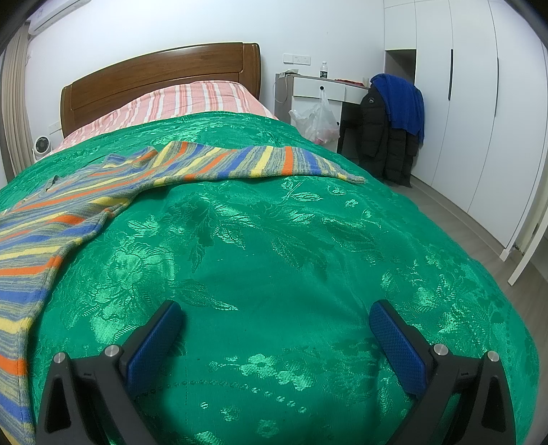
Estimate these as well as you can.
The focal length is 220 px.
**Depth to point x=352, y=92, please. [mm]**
1547 millimetres

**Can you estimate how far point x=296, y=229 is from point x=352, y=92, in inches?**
74.3 inches

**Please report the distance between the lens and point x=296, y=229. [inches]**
5.8 inches

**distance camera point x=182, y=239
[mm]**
147 millimetres

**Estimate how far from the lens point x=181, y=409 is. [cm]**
5.8 centimetres

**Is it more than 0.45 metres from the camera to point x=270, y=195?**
No

